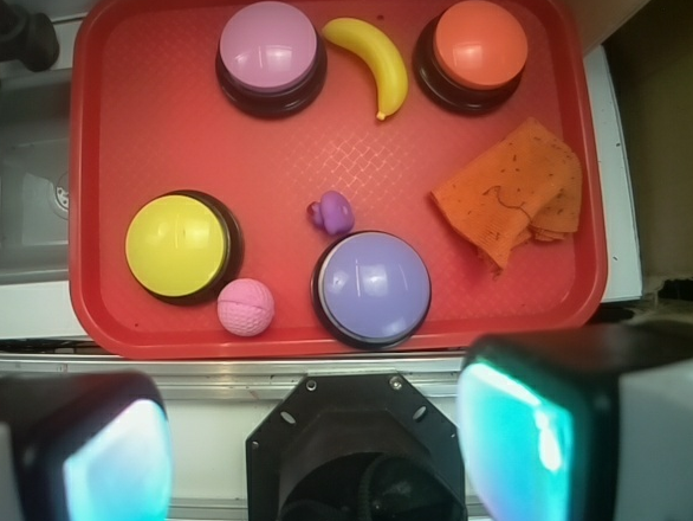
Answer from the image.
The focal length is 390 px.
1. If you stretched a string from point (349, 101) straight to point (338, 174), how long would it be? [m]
0.062 m
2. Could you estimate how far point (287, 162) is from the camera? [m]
0.310 m
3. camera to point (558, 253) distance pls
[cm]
32.0 cm
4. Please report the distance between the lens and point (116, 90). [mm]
303 mm
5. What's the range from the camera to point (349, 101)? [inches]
12.5 in
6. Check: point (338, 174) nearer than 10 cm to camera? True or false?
false
